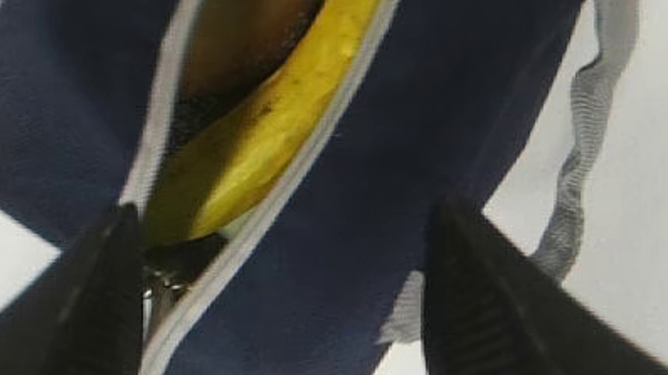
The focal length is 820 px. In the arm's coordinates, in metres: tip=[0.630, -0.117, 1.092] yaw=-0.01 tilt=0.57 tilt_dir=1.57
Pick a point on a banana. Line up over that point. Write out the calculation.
Banana: pixel (234, 160)
Going straight down, the gripper lands at: (275, 236)
Offset right in the picture ≈ -0.010 m
Offset up in the picture ≈ 0.020 m
Picture right, in the arm's axes = (cos(yaw), sin(yaw)) = (cos(-0.01), sin(-0.01)) = (1.000, -0.010)
Picture up, in the arm's axes = (-sin(yaw), cos(yaw)) = (0.010, 1.000)
Move = offset right × picture right + offset up × picture up = -0.010 × (1.000, -0.010) + 0.020 × (0.010, 1.000) = (-0.010, 0.020) m
Target = tip + move = (0.630, -0.117) + (-0.010, 0.020) = (0.620, -0.097) m
Length of the move = √((-0.010)² + 0.020²) = 0.022 m
Lined up before moving (within 0.02 m)? 0.022 ≥ 0.02, so no
